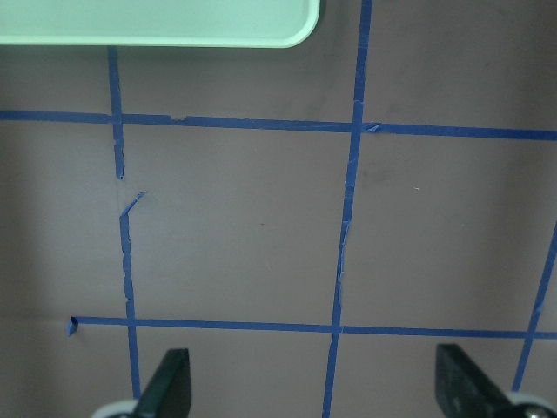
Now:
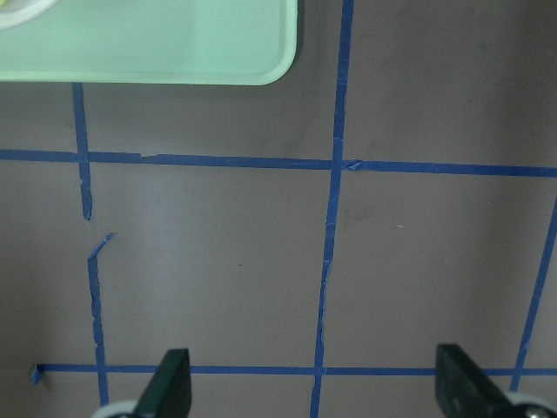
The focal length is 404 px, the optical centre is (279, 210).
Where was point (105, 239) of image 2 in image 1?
[136, 198]
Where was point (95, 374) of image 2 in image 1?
[125, 327]
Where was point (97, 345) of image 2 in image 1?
[127, 299]
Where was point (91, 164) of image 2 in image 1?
[124, 125]
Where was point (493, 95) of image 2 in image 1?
[510, 59]
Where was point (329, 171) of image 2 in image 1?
[349, 134]
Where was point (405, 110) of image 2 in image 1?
[423, 73]
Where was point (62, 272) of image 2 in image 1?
[96, 228]
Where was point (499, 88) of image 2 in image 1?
[517, 52]
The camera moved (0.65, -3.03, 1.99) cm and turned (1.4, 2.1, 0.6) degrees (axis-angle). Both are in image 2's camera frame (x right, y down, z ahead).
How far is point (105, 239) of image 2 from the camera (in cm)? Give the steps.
Match in image 1: (136, 198)
Lens distortion: small
Without the rotation = (136, 198) rotated by (-1.4, -2.1, -0.6) degrees = (119, 209)
Disparity in y = 209 − 239 = -30 px
Pixels from centre = 209 − 210 = -1 px
Depth = (focal length × move down − pixels from centre × move ahead) ÷ disparity = (404 × (-3.03) − (-1) × 1.99) ÷ (-30) = (-1224.12 − (-1.99)) ÷ (-30) = -1222.13 ÷ (-30) = 40.7 cm
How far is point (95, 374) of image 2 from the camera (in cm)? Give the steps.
Match in image 1: (125, 327)
Lens distortion: small
Without the rotation = (125, 327) rotated by (-1.4, -2.1, -0.6) degrees = (108, 341)
Disparity in y = 341 − 374 = -33 px
Pixels from centre = 341 − 210 = 131 px
Depth = (focal length × move down − pixels from centre × move ahead) ÷ disparity = (404 × (-3.03) − 131 × 1.99) ÷ (-33) = (-1224.12 − 260.69) ÷ (-33) = -1484.81 ÷ (-33) = 45.0 cm
